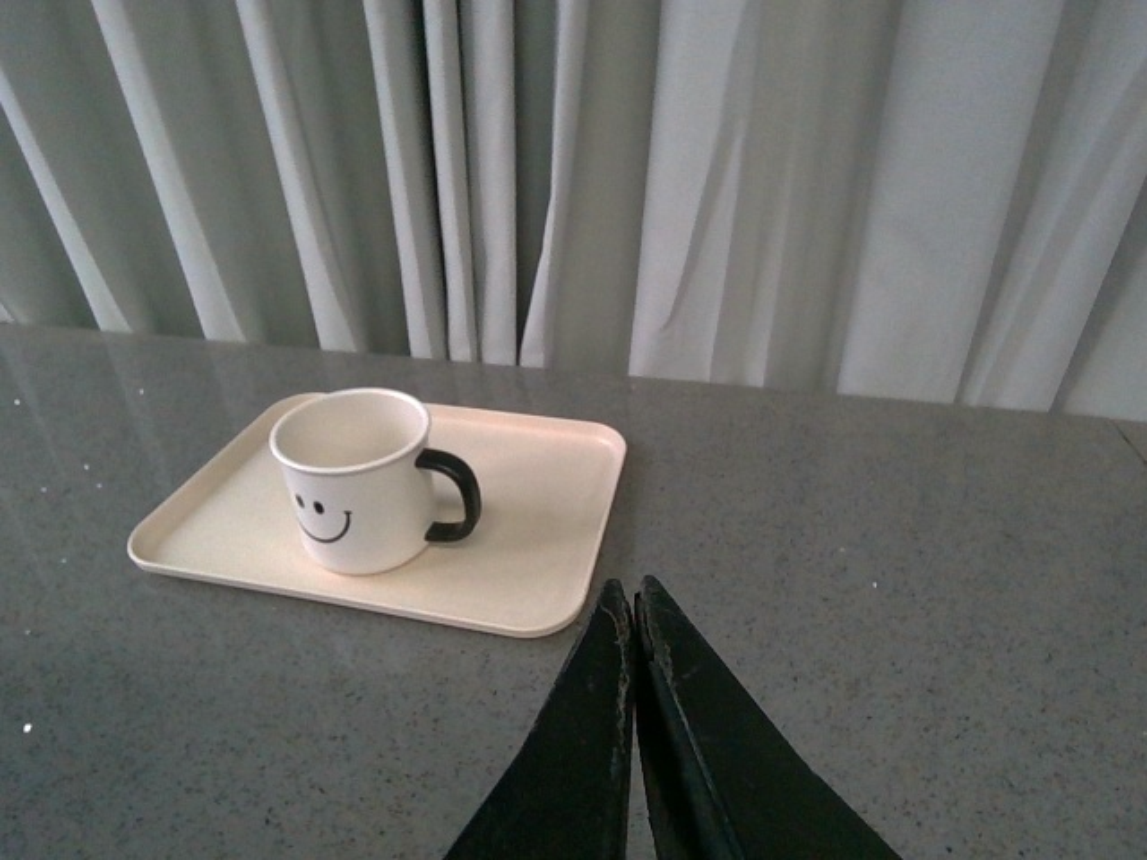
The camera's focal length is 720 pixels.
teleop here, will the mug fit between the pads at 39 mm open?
no
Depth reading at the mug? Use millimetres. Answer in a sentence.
Its depth is about 394 mm.
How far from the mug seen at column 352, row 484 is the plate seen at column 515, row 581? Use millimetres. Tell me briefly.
Around 116 mm.
